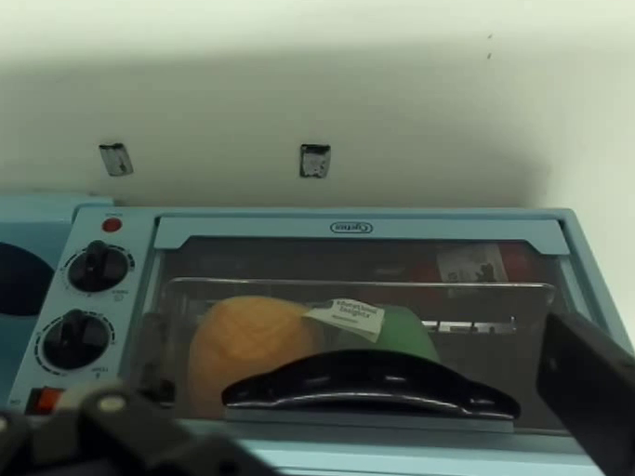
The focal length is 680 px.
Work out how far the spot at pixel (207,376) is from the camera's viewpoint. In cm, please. 35.4 centimeters
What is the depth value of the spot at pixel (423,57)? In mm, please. 406 millimeters
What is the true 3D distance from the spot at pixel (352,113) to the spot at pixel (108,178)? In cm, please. 17.5 centimeters
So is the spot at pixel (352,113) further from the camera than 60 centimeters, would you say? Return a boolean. False
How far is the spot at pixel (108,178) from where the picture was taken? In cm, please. 46.7 centimeters
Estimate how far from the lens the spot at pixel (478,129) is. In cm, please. 44.2 centimeters
